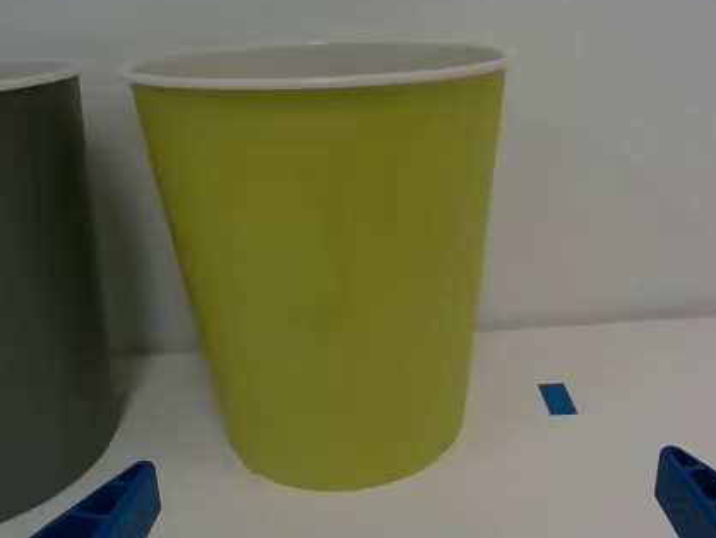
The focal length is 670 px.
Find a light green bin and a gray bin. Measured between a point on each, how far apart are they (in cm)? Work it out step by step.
Light green bin: pixel (326, 261), depth ≈ 31.6 cm
Gray bin: pixel (43, 278), depth ≈ 33.9 cm
Gap in the image plane ≈ 14.7 cm
Depth gap = 33.9 - 31.6 = 2.3 cm
Straight-line distance = sqrt(gap in the image plane^2 + depth gap^2) = sqrt(14.7^2 + 2.3^2) = 14.9 cm
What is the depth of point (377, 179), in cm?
30.0
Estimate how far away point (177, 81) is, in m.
0.283
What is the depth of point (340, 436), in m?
0.365
